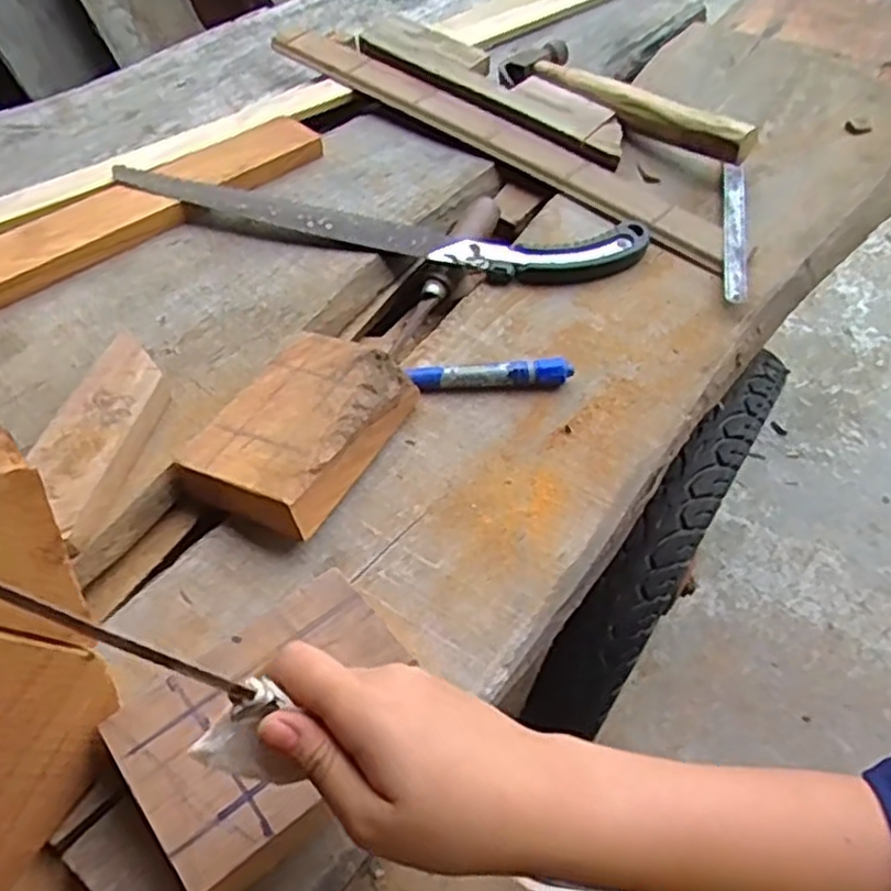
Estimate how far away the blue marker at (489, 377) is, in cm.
61.2
